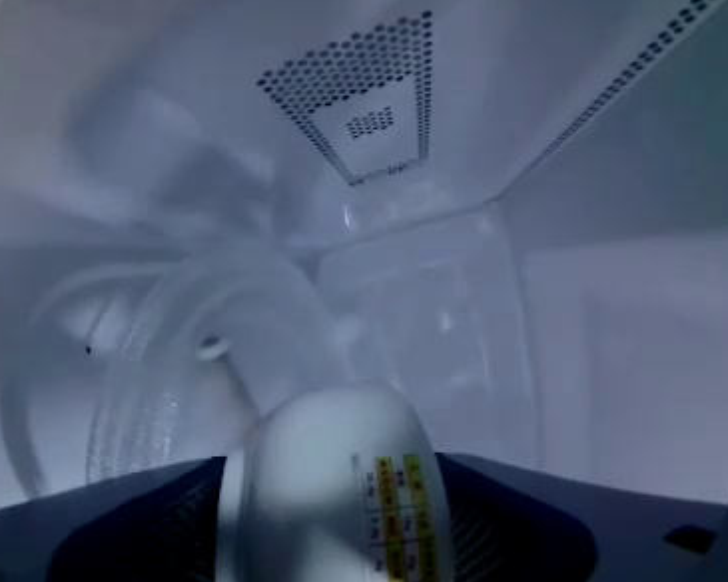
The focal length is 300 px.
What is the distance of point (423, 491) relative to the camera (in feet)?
0.244

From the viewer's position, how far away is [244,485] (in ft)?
0.267

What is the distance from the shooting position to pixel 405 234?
0.855 feet

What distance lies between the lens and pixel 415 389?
27.1 centimetres

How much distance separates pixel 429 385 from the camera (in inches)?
10.60

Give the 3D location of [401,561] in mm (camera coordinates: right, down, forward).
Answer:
(12, 69, 61)

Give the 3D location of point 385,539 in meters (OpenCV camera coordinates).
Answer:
(0.007, 0.064, 0.065)

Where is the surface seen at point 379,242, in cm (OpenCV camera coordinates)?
(1.4, -4.3, 26.2)

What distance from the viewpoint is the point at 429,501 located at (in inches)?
2.85

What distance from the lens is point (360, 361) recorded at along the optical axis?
0.269 metres

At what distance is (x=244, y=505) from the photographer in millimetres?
77

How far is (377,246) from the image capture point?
0.262 metres
